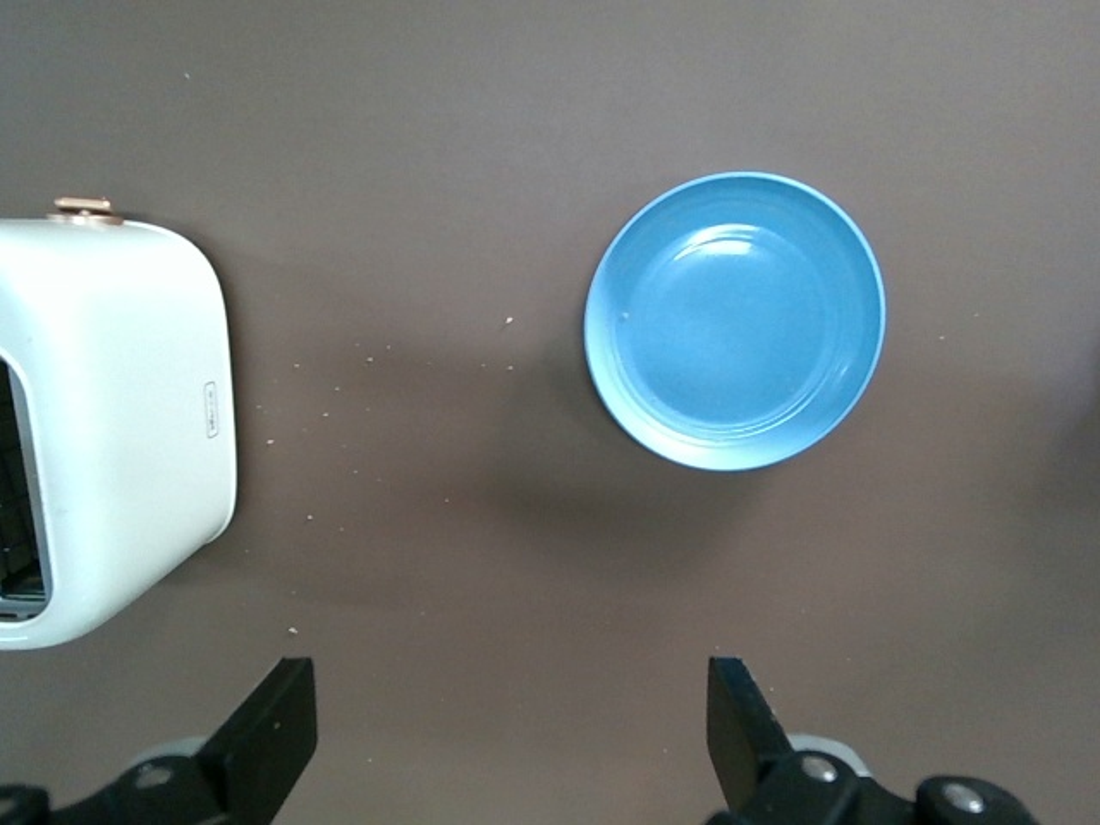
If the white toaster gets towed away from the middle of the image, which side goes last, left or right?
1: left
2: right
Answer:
2
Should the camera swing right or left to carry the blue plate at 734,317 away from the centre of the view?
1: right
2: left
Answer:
2
